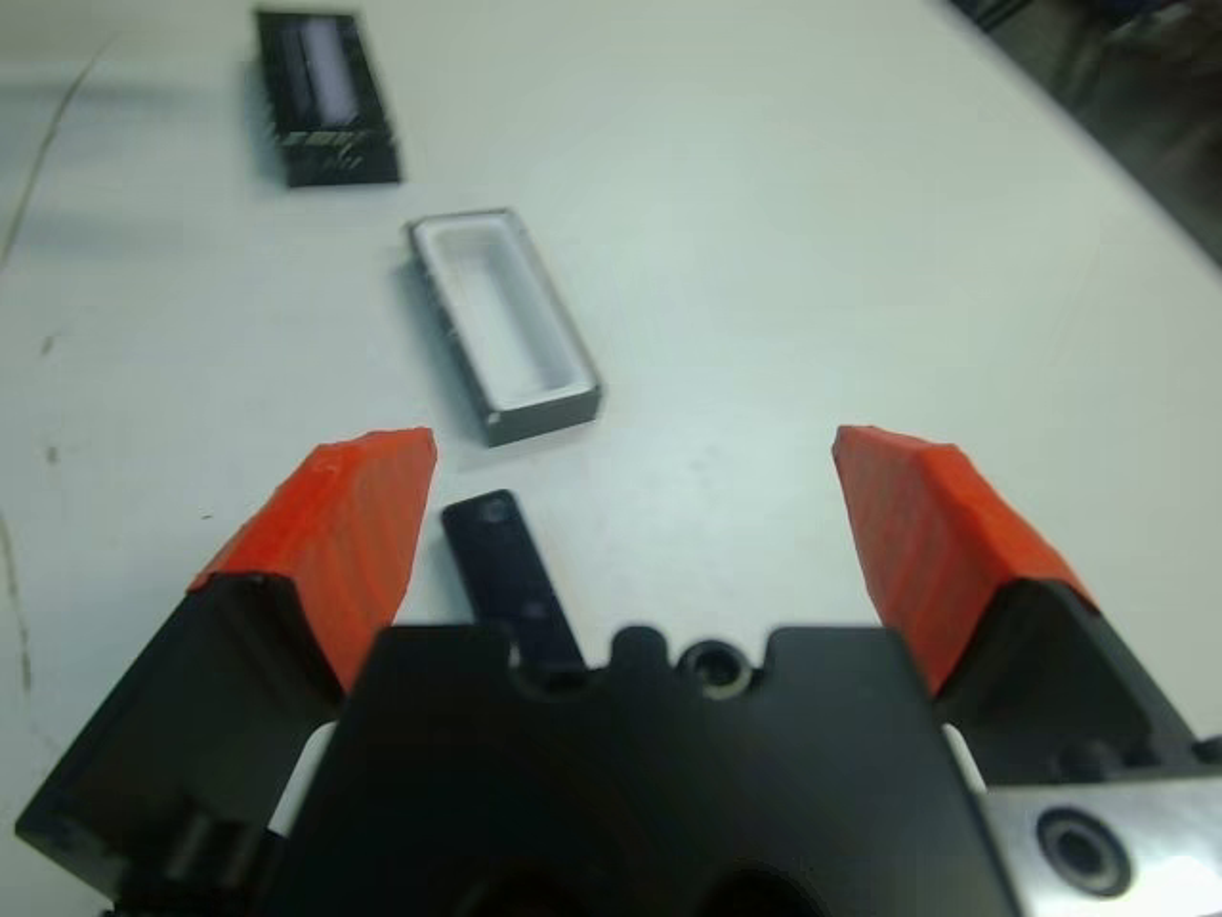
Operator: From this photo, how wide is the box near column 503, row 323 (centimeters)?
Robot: 4.8 centimeters
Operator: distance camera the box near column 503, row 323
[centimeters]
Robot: 24.4 centimeters
